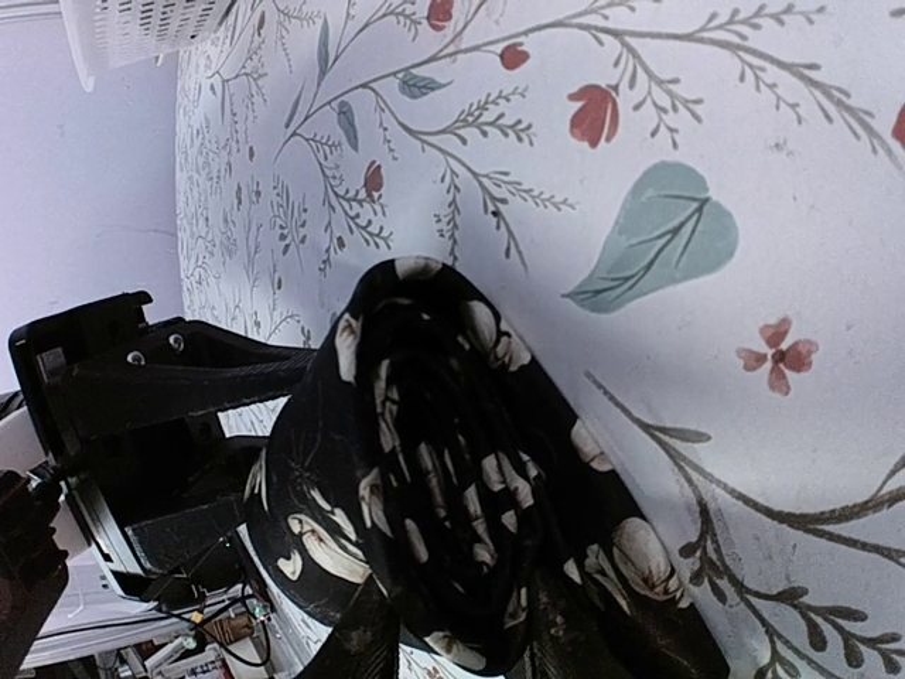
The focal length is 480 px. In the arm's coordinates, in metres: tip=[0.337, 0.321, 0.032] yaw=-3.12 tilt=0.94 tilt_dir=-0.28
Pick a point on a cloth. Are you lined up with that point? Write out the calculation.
Cloth: pixel (429, 467)
Going straight down, the gripper lands at: (531, 546)
Error right in the image ≈ -0.005 m
Error up in the image ≈ 0.027 m
Image right, in the arm's axes = (cos(yaw), sin(yaw)) = (cos(-3.12), sin(-3.12)) = (-1.000, -0.022)
Image up, in the arm's axes = (-sin(yaw), cos(yaw)) = (0.022, -1.000)
Move = error right × image right + error up × image up = -0.005 × (-1.000, -0.022) + 0.027 × (0.022, -1.000) = (0.006, -0.027) m
Target = tip + move = (0.337, 0.321) + (0.006, -0.027) = (0.343, 0.294) m
Distance to move = √(0.006² + (-0.027)²) = 0.028 m
Lined up (within 0.02 m)? 0.028 ≥ 0.02, so no
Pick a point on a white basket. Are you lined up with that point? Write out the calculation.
White basket: pixel (115, 34)
Going straight down, the gripper lands at: (531, 546)
Error right in the image ≈ -0.248 m
Error up in the image ≈ 0.216 m
Image right, in the arm's axes = (cos(yaw), sin(yaw)) = (cos(-3.12), sin(-3.12)) = (-1.000, -0.022)
Image up, in the arm's axes = (-sin(yaw), cos(yaw)) = (0.022, -1.000)
Move = error right × image right + error up × image up = -0.248 × (-1.000, -0.022) + 0.216 × (0.022, -1.000) = (0.253, -0.211) m
Target = tip + move = (0.337, 0.321) + (0.253, -0.211) = (0.590, 0.110) m
Distance to move = √(0.253² + (-0.211)²) = 0.329 m
Lined up (within 0.02 m)? 0.329 ≥ 0.02, so no
